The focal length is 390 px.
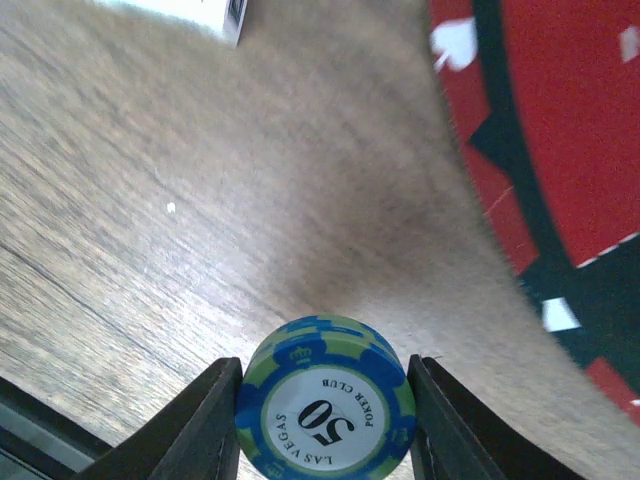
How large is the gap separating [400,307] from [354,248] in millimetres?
26

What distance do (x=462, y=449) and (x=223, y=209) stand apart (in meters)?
0.098

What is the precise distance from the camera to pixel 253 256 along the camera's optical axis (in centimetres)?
13.3

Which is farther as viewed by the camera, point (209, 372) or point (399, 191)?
point (399, 191)

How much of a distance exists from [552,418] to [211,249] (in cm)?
13.6

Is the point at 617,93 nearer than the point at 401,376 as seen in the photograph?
No

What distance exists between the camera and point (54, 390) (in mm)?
144

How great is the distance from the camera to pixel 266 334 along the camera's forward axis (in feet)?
0.450

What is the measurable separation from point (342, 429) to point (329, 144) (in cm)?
8.3

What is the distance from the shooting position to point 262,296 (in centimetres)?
13.5

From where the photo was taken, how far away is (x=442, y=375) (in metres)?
0.079

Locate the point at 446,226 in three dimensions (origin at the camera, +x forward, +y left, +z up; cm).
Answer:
(12.9, -4.2, 0.4)

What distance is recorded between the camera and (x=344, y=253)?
0.131 m

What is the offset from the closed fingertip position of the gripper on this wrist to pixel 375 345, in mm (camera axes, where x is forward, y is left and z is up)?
(-12, -11, 12)

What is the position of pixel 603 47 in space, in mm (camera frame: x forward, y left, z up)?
(116, -86, 58)

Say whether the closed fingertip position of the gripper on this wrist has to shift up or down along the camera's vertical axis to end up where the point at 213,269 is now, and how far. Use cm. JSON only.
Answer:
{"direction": "up", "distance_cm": 2.4}

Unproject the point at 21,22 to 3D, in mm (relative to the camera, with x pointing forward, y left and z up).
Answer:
(122, 93, 68)

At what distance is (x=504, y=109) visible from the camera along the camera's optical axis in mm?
120

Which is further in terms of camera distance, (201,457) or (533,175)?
(533,175)

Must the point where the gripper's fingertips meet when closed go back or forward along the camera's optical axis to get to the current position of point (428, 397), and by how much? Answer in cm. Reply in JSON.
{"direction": "back", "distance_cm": 1.8}

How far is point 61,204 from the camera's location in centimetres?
13.1

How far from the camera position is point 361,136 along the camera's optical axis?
12.5 cm

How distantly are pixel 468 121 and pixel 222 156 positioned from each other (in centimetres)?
7.9

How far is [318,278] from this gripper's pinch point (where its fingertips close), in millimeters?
44

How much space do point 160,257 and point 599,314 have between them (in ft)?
0.492
